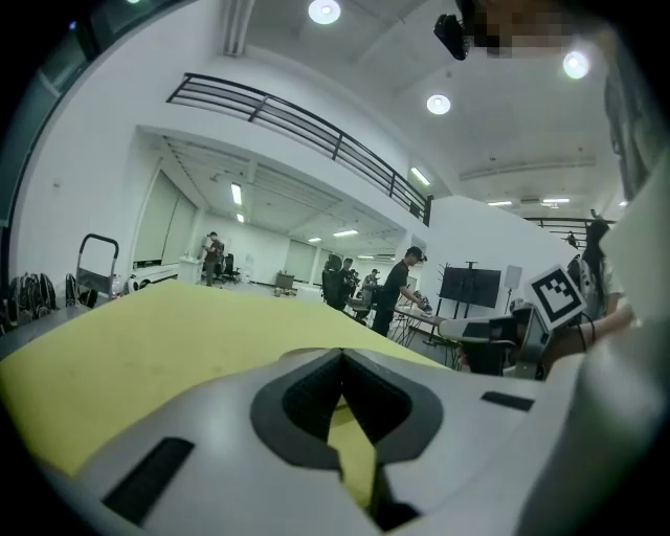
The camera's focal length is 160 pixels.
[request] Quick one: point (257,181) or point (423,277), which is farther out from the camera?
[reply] Point (423,277).
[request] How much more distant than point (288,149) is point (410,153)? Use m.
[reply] My estimate is 1.91 metres.
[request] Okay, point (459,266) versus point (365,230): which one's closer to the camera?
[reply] Point (459,266) is in front.
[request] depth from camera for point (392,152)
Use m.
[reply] Depth: 3.36 metres.
